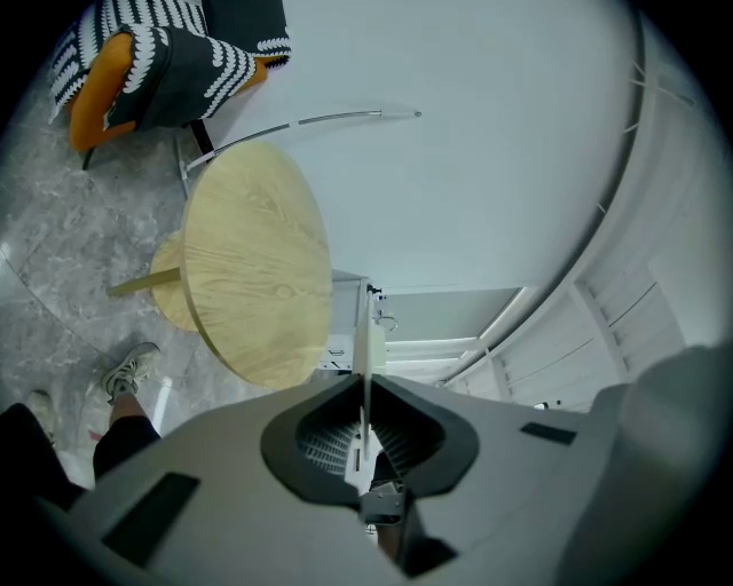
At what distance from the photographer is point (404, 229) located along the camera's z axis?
97.9 cm

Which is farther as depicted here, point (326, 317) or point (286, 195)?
point (326, 317)

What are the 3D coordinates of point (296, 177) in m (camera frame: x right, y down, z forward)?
(-0.194, -0.320, 0.410)

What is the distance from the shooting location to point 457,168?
0.68 m

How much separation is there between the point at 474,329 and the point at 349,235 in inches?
90.26

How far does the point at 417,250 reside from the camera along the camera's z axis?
43.06 inches

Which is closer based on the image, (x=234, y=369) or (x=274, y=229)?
(x=234, y=369)

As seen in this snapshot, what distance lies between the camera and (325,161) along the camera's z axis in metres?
0.69

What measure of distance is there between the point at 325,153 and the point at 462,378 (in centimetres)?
487.3

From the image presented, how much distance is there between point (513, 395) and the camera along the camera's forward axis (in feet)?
6.25

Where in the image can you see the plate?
(367,342)

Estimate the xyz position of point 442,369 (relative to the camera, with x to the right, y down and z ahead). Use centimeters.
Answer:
(183.2, 182.8, 372.0)

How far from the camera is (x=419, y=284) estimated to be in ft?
4.46

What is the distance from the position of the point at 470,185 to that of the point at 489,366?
9.585ft

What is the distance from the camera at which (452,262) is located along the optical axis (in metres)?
1.16

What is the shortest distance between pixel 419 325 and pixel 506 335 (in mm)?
1439

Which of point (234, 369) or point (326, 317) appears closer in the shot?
point (234, 369)

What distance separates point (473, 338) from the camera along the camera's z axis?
2527 millimetres
